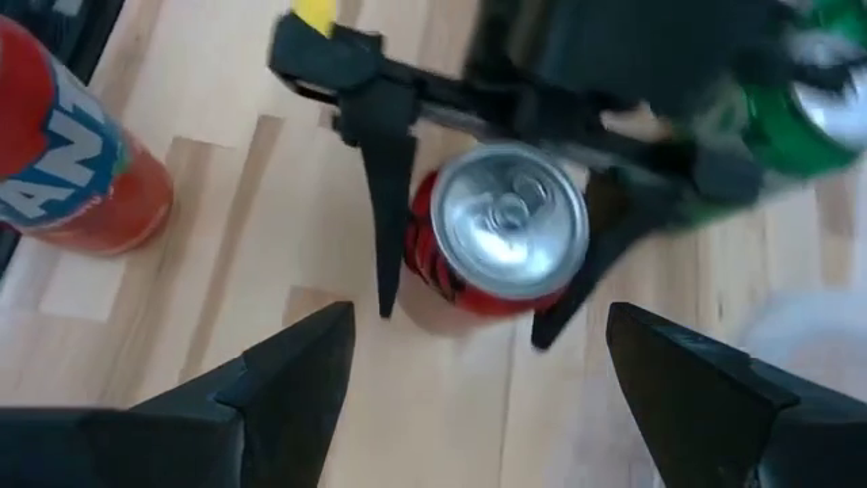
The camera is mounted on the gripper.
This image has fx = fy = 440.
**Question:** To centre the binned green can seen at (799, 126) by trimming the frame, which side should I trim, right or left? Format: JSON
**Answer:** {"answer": "left"}

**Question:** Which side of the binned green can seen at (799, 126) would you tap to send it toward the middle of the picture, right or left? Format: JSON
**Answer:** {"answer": "right"}

